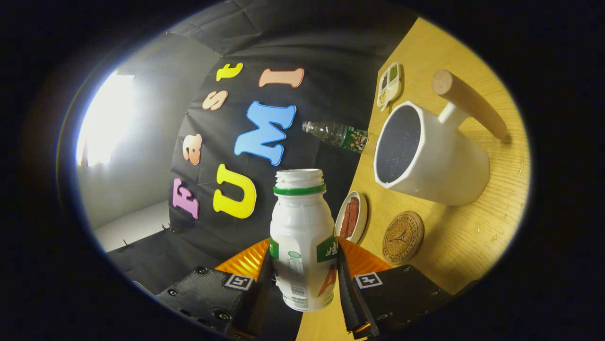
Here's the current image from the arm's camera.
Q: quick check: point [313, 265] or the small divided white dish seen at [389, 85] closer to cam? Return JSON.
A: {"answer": "point [313, 265]"}
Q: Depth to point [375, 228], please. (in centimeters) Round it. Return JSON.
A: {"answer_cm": 24}
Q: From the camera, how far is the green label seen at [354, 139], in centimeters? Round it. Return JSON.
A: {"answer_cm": 30}
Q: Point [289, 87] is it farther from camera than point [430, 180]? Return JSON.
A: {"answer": true}
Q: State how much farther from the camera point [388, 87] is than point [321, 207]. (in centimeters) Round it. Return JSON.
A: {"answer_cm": 22}
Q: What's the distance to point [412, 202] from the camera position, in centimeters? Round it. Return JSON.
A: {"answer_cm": 16}
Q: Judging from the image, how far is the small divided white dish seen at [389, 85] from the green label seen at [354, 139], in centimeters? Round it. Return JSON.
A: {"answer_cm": 25}
